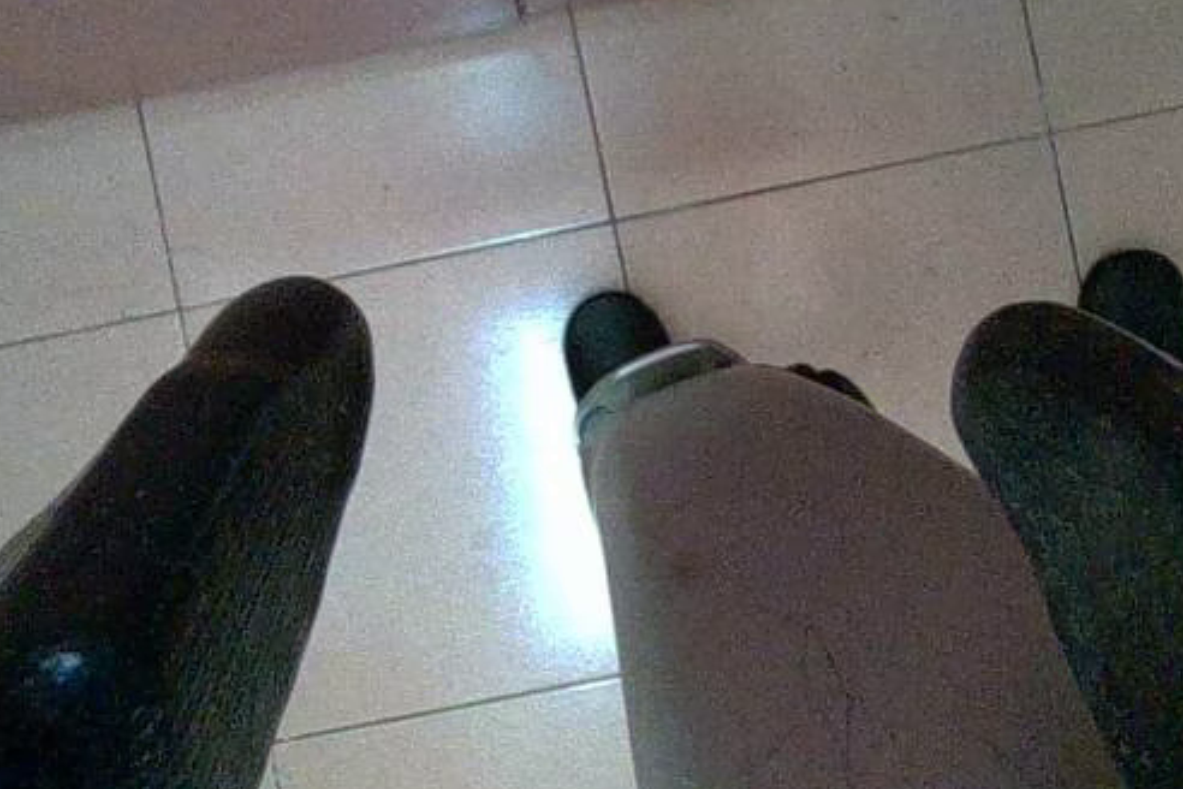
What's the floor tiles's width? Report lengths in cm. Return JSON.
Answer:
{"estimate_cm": 12.3}
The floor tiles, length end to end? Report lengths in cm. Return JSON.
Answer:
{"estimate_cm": 27.3}
